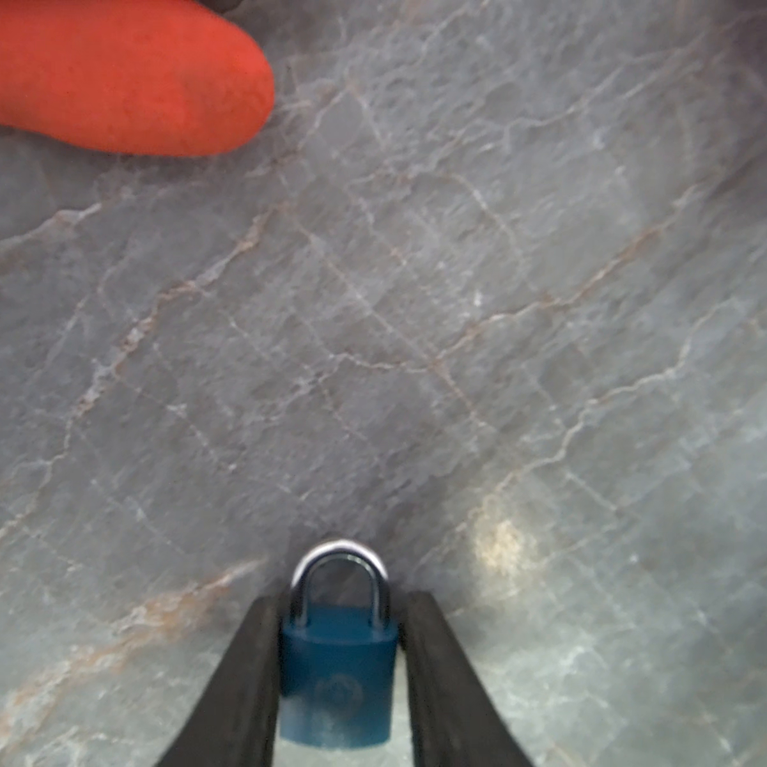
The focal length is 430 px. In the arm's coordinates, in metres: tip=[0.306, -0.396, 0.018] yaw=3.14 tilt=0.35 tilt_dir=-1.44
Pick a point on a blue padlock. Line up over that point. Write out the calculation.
Blue padlock: at (337, 677)
Spot straight below the gripper: (331, 626)
Error right in the picture ≈ 0.002 m
Error up in the picture ≈ -0.005 m
Picture right, in the arm's axes = (cos(yaw), sin(yaw)) = (cos(3.14), sin(3.14)) = (-1.000, 0.002)
Picture up, in the arm's axes = (-sin(yaw), cos(yaw)) = (-0.002, -1.000)
Move = error right × picture right + error up × picture up = 0.002 × (-1.000, 0.002) + (-0.005) × (-0.002, -1.000) = (-0.002, 0.005) m
Target = tip + move = (0.306, -0.396) + (-0.002, 0.005) = (0.304, -0.391) m
Distance to move = √((-0.002)² + 0.005²) = 0.005 m
Lined up before moving (within 0.02 m)? 0.005 < 0.02, so yes
